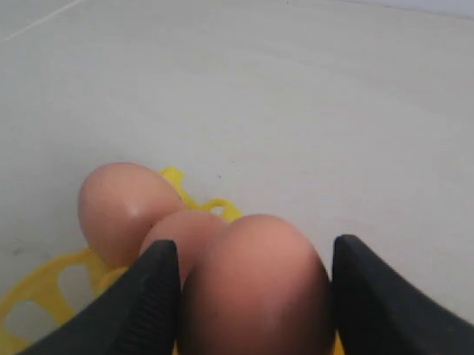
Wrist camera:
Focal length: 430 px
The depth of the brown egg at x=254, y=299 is 97 millimeters.
